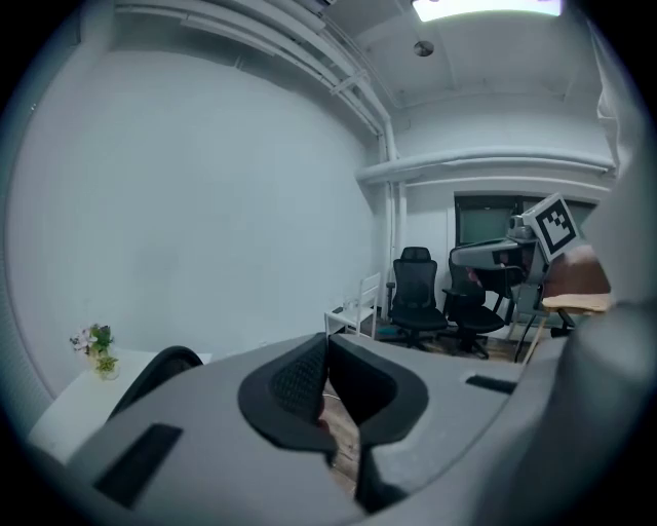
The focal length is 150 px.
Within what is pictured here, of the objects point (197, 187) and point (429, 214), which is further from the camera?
point (429, 214)

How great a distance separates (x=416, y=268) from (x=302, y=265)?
4.377ft

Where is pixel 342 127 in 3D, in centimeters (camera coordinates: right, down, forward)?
(20.5, -169.3, 162.4)

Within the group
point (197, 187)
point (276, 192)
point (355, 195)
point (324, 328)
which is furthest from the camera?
point (355, 195)

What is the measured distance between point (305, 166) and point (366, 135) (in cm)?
161.4

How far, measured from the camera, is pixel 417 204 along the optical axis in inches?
73.41

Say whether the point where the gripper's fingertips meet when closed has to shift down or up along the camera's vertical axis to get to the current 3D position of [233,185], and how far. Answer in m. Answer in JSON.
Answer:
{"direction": "up", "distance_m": 0.543}

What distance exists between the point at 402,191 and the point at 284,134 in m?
1.543

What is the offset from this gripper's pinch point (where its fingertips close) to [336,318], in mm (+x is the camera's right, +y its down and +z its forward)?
(92, 542, 1400)

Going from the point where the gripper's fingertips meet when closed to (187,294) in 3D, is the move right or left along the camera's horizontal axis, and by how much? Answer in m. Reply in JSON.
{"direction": "left", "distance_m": 0.818}

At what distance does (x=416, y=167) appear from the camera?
1.438m

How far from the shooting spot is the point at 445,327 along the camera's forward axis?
1.073 meters

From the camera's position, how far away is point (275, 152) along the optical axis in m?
1.053

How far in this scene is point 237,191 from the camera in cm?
89.4

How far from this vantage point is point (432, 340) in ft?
5.007

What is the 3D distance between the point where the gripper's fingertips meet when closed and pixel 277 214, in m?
1.164

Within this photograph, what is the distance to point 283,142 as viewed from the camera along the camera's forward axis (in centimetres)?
109.0

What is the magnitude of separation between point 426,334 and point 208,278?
224.8cm

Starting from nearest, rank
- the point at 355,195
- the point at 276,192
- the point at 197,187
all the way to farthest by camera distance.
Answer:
the point at 197,187 → the point at 276,192 → the point at 355,195

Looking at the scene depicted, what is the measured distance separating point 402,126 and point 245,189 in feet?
7.635

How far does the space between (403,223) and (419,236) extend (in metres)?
0.295

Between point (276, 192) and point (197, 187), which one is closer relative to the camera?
point (197, 187)

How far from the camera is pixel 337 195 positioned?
163.3 centimetres

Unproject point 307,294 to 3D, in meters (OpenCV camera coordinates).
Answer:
(-0.175, 0.317, 1.413)

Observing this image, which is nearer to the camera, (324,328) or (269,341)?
(269,341)

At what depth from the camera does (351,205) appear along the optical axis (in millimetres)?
1841

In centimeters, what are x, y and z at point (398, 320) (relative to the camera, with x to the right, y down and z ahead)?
(65.1, 53.8, 126.9)
